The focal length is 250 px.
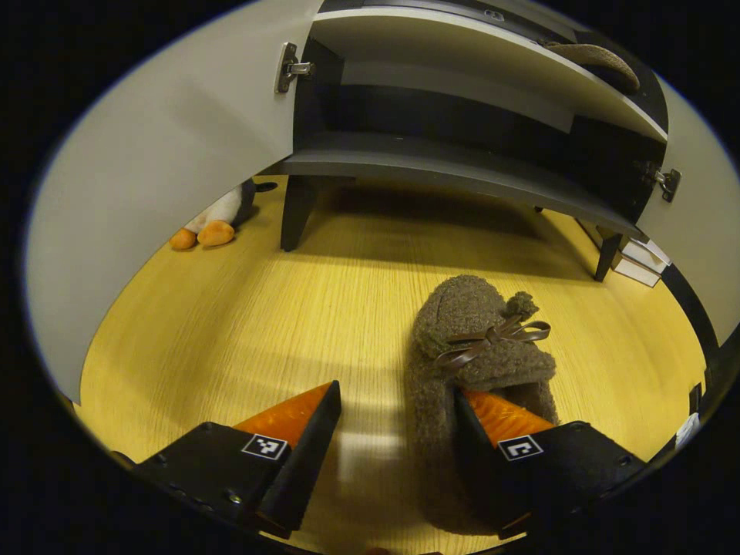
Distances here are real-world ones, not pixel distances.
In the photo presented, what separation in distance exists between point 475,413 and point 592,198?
0.415m

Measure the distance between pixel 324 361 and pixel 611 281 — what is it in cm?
50.3

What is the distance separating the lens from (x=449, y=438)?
10.1 centimetres

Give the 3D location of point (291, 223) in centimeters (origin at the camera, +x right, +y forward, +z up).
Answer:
(-9.4, 27.7, 7.2)

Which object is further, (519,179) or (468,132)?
(468,132)

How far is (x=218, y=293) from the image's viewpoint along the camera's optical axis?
0.237 metres

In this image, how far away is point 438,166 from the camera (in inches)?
9.05

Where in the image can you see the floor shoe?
[475,362]

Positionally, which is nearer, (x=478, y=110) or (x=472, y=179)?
(x=472, y=179)

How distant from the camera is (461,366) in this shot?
0.394 feet

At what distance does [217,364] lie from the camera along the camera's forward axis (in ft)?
0.571

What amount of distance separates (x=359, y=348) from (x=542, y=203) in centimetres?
25.8

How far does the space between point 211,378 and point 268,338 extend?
0.231 feet

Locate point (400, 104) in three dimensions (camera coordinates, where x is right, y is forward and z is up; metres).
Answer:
(0.042, 0.350, 0.365)

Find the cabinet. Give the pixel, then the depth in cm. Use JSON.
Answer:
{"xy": [449, 166], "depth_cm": 23.6}

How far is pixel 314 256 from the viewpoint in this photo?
0.293 meters

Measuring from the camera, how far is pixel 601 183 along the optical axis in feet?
0.803

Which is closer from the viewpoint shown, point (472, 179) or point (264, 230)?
point (472, 179)

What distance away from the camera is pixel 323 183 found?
0.249 metres
